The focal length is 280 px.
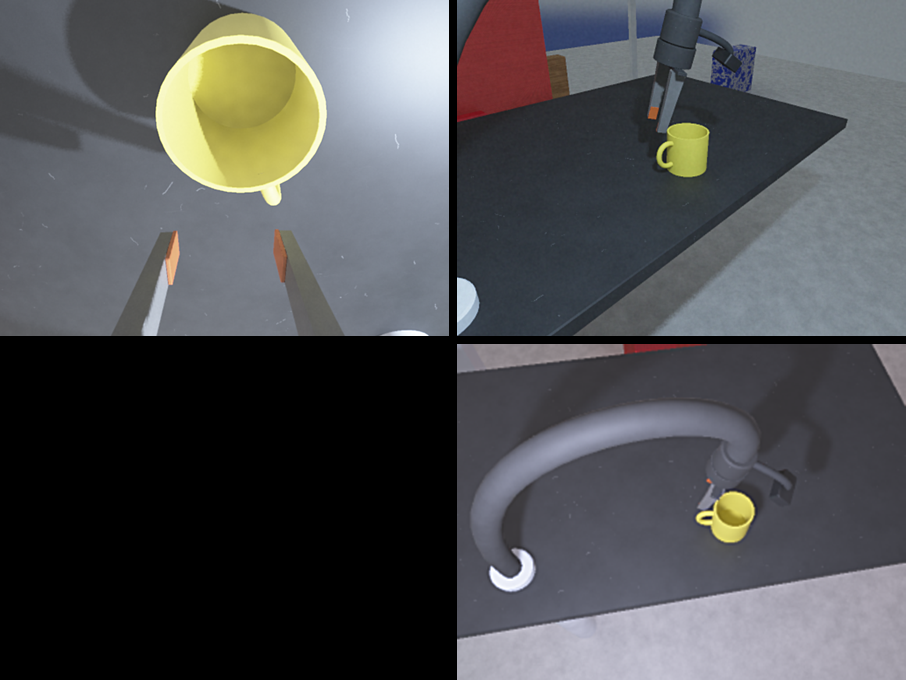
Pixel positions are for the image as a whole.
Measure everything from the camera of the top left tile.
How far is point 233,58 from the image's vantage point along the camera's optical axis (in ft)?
0.65

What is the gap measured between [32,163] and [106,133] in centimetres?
8.7

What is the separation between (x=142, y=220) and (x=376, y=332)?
15.44 inches

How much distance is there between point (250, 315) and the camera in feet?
1.33

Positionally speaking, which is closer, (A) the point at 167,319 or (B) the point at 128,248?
(B) the point at 128,248

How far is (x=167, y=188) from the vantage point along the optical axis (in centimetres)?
27.5

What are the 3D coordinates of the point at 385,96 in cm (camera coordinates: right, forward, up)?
(12.3, 21.0, 5.5)

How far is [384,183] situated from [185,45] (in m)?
0.21

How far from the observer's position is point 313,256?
32.0cm

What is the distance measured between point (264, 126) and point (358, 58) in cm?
8.0

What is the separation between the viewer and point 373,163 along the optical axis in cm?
24.4

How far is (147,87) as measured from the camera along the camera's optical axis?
0.715 ft

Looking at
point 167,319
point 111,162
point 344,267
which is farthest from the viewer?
point 167,319

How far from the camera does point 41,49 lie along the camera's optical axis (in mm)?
207

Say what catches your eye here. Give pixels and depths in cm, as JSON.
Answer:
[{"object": "mug", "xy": [241, 107], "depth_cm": 21.8}]

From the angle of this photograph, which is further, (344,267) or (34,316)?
(34,316)

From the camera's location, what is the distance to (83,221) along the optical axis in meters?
0.31

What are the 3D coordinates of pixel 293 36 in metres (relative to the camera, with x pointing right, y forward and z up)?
(0.048, 0.191, 0.090)
